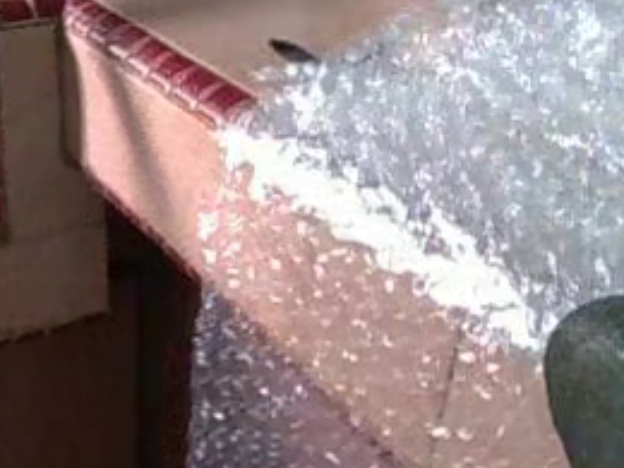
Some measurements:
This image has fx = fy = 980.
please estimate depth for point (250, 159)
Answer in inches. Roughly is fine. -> Roughly 12 in from the viewpoint.
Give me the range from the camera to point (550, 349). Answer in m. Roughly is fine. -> 0.11 m, roughly.
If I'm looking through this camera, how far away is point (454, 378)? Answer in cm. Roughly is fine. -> Around 25 cm.
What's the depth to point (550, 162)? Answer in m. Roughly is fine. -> The camera is 0.28 m from point (550, 162).
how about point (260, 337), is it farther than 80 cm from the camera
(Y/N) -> N
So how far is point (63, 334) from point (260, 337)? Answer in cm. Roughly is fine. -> It's about 28 cm.
